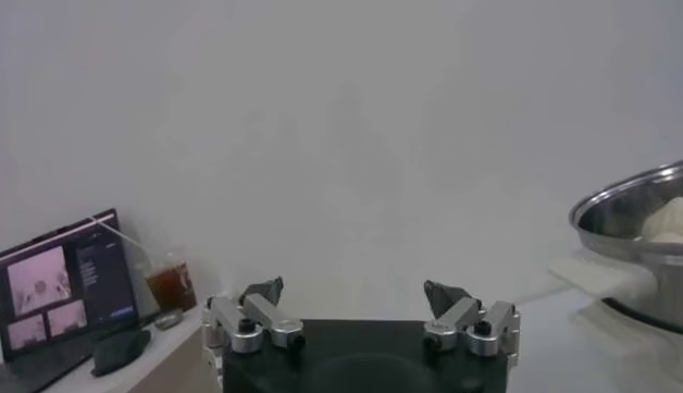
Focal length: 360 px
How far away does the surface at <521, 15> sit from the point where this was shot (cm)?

approx. 62.6 cm

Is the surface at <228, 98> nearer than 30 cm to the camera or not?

no

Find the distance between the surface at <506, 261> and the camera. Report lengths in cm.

approx. 67.5 cm

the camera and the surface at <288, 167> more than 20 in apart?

yes

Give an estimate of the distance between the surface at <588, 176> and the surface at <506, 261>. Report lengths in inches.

approx. 8.2 in

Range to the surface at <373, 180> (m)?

approx. 0.696 m

